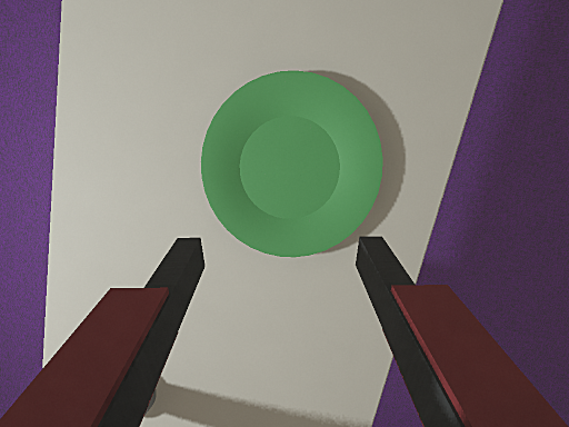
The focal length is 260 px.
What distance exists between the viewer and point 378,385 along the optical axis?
1.146 feet

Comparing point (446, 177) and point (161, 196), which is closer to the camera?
point (446, 177)

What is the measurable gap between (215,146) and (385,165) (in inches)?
8.15

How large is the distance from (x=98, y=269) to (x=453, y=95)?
0.52 m

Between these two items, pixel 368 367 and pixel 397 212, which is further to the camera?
pixel 368 367

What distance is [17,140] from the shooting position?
149.6cm

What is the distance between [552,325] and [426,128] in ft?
4.87

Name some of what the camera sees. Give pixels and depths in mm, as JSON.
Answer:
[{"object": "plate", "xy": [291, 164], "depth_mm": 324}]

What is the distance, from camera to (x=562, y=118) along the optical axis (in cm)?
106.4

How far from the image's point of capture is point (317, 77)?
11.59 inches

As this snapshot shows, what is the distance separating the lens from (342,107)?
0.974 ft

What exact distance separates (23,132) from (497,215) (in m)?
2.46

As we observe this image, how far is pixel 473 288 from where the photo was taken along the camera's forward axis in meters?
1.21

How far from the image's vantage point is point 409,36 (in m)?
0.29

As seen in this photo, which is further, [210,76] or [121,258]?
[121,258]

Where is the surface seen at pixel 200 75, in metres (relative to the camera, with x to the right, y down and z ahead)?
(-0.105, -0.174, 0.331)

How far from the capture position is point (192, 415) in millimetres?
405

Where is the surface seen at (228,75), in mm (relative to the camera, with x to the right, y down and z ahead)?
(-69, -171, 325)
